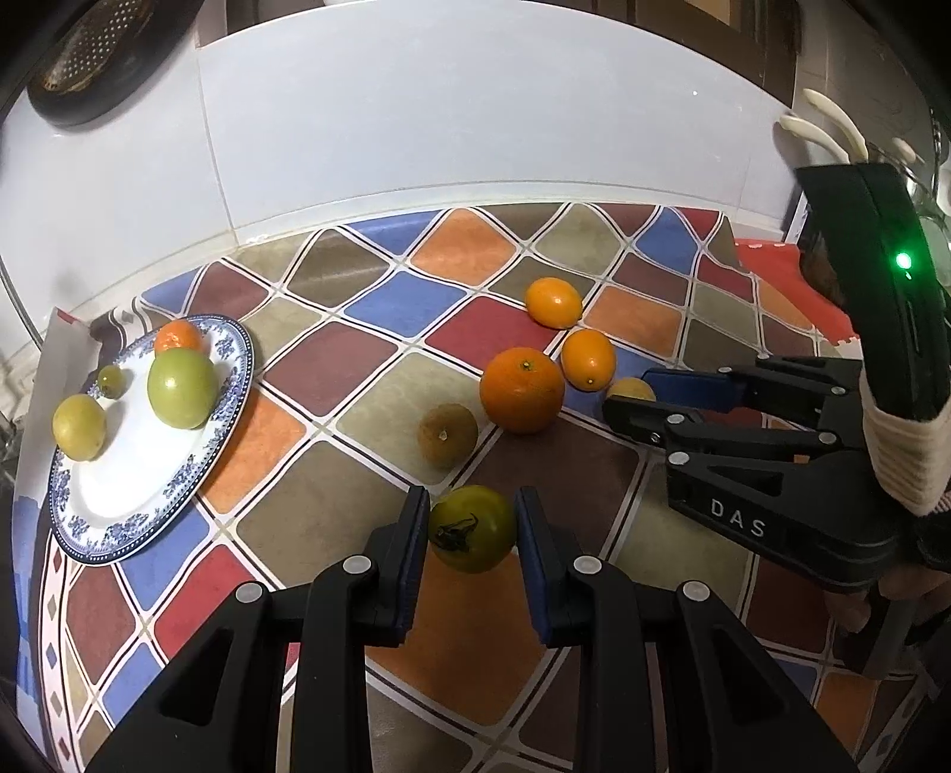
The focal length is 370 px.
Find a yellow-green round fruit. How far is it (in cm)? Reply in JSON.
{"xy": [474, 521], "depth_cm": 10.7}
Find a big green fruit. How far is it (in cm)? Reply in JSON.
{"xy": [183, 382], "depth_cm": 15.6}
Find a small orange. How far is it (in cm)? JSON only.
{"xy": [589, 361], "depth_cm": 18.3}
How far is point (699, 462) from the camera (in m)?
0.096
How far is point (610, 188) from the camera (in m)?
0.305
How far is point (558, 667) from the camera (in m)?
0.108
